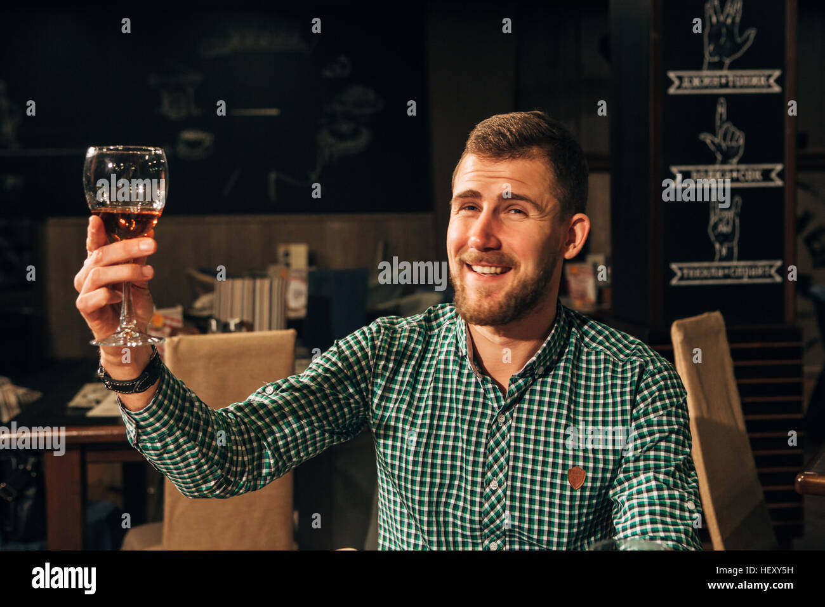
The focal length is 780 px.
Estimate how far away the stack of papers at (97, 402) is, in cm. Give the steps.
Endpoints: (67, 404), (117, 404)
Real size ≈ 16.1 cm
Size in pixels = 117 − 67 = 50 px
Distance = focal length × real size ÷ size in pixels = 780 × 16.1 ÷ 50 = 251.2 cm
